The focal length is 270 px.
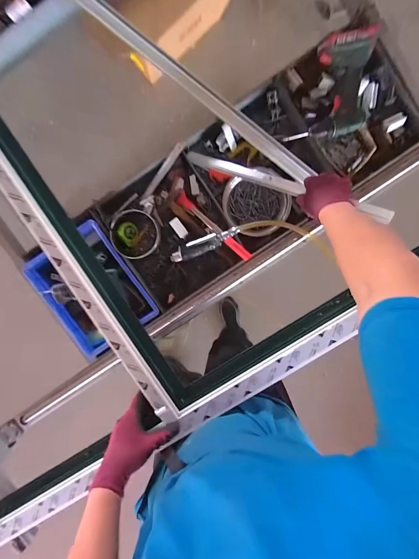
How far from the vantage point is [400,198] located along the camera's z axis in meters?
0.792

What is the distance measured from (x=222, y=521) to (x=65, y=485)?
1.575ft

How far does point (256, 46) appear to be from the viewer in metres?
1.357

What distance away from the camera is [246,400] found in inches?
21.51

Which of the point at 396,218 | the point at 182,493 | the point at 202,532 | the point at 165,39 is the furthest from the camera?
the point at 165,39

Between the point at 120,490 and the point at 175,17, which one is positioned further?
the point at 175,17

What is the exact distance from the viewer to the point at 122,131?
137.5 centimetres

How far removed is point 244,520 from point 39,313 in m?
1.144

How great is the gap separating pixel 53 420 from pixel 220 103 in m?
1.079

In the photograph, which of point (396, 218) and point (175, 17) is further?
point (175, 17)

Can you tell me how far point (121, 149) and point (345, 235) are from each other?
1355mm

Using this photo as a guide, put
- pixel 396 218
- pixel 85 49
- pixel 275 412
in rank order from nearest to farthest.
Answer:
pixel 275 412 → pixel 396 218 → pixel 85 49

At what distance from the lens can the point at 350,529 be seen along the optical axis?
0.184 m

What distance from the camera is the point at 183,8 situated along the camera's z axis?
1106mm

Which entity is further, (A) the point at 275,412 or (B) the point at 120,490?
(A) the point at 275,412

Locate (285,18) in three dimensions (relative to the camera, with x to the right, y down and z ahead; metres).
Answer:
(0.354, -1.214, 1.248)

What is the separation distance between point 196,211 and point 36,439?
2.751 ft

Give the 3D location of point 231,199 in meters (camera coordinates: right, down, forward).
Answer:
(0.071, -0.260, 0.872)

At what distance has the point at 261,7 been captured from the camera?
1296mm

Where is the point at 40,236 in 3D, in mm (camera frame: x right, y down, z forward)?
(-312, -79, 492)

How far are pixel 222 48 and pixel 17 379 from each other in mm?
1873

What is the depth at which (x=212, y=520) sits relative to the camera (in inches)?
10.48

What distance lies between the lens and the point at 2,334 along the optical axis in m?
1.002
